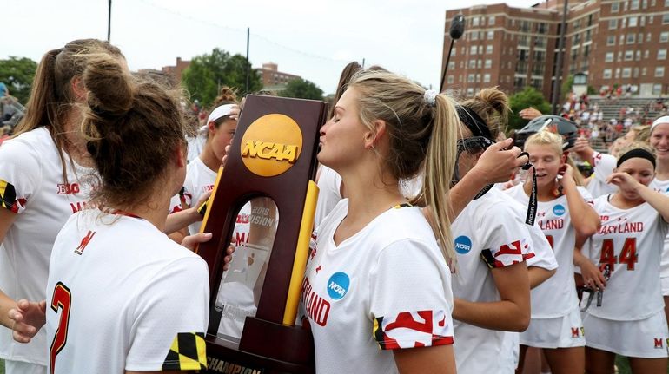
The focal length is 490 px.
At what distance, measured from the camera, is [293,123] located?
1.57m

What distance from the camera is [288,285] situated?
1.46 metres

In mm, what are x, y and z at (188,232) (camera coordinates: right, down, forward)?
(-897, 278, 3029)

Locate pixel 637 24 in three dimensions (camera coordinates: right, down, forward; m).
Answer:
(45.53, -24.43, 73.94)

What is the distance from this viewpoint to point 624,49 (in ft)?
249

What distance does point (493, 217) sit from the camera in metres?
1.92

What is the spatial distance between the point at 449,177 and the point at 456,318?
63 centimetres

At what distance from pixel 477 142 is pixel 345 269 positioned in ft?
2.99

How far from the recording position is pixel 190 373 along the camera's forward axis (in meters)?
1.17

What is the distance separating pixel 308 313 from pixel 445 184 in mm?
562

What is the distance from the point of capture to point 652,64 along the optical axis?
7394 centimetres

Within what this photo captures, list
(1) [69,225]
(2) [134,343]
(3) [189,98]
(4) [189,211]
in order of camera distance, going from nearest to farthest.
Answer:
(2) [134,343] < (1) [69,225] < (3) [189,98] < (4) [189,211]

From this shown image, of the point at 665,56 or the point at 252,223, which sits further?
the point at 665,56

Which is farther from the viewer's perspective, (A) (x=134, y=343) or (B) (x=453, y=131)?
(B) (x=453, y=131)

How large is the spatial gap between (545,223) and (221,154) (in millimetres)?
2350

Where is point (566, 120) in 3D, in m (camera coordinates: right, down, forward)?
(1.91, -0.55, 4.04)

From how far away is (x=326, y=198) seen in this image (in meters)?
2.51

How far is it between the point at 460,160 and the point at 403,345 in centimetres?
114

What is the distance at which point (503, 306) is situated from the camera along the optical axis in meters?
1.84

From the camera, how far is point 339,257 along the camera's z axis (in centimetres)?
143

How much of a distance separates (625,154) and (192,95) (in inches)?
135

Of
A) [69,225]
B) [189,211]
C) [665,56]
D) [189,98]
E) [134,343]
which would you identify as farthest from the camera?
[665,56]

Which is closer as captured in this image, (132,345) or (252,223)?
(132,345)
